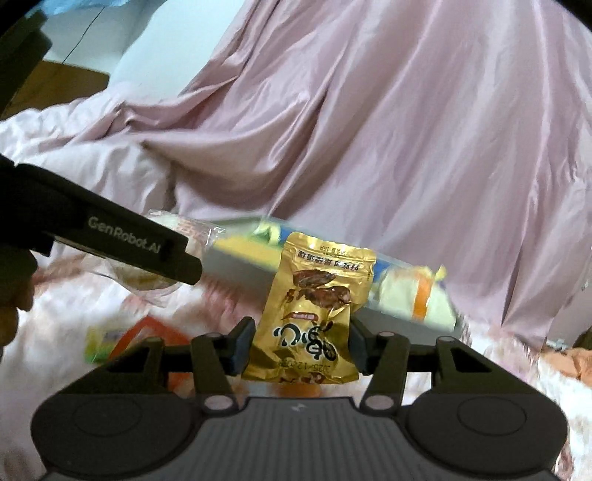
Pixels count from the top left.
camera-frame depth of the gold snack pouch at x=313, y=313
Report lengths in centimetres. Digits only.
13.5
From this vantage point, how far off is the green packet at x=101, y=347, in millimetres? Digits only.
203
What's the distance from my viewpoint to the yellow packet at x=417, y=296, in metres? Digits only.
0.227
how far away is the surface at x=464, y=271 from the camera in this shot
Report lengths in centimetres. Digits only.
52.1
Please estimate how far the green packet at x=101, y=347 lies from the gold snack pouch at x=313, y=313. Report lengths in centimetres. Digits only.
21.7
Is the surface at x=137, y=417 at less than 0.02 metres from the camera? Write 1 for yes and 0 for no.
0
